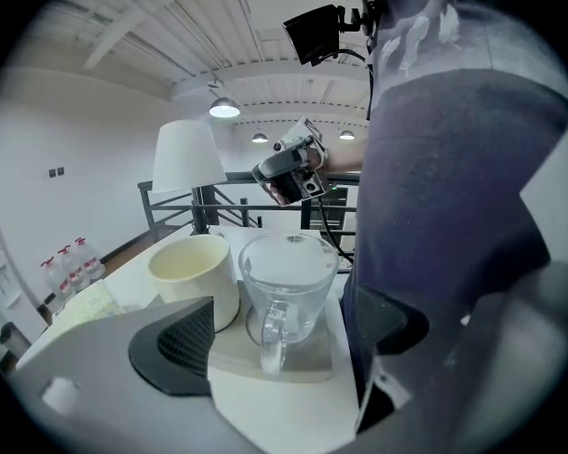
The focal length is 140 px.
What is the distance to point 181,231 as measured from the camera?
1.711 feet

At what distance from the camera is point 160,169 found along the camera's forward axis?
0.857 feet

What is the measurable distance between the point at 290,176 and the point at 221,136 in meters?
4.873

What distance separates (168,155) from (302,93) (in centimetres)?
394.8

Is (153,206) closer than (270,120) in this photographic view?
Yes

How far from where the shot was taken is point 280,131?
13.599 ft

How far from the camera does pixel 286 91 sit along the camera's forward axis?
256.8 cm

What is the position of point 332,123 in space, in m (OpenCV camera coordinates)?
(1.718, -3.631, 4.097)

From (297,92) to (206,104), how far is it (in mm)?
2443

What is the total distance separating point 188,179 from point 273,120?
16.902 ft

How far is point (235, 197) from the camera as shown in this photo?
4213mm

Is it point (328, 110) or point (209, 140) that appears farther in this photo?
point (328, 110)

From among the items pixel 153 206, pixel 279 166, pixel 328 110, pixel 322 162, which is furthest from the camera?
pixel 328 110

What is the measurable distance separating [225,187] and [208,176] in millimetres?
4319

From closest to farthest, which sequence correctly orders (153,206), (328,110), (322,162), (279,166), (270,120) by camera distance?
1. (279,166)
2. (322,162)
3. (153,206)
4. (328,110)
5. (270,120)

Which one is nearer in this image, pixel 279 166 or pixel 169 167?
pixel 279 166

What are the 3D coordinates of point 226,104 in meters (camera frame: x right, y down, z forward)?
(-0.889, -1.886, 1.659)

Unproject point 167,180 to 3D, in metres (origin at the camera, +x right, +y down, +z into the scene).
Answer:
(-0.273, -0.108, 0.263)

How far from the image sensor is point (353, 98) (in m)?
2.488

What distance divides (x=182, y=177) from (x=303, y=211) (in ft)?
2.289

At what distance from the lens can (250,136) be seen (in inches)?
163.48

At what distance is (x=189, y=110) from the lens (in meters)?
2.387

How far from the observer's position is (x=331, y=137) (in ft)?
13.859
